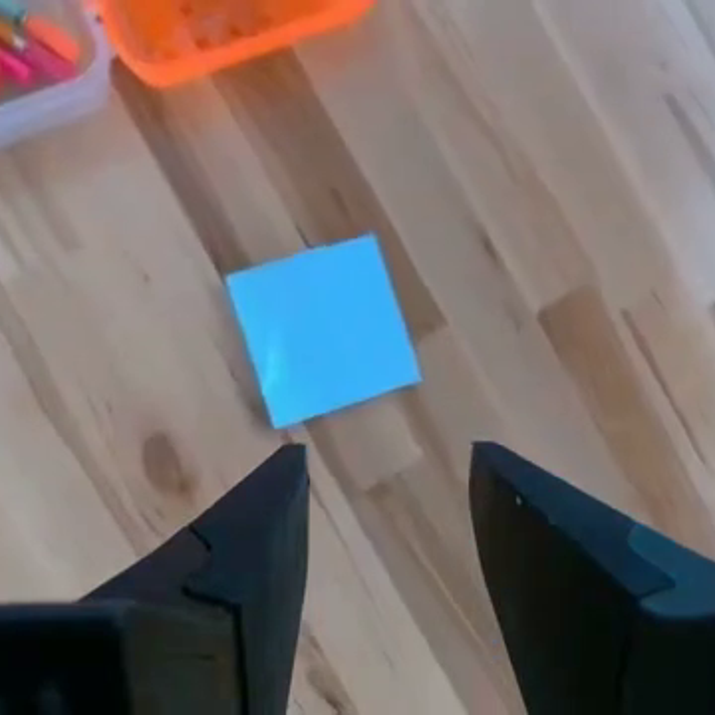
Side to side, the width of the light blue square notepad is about 74 mm.
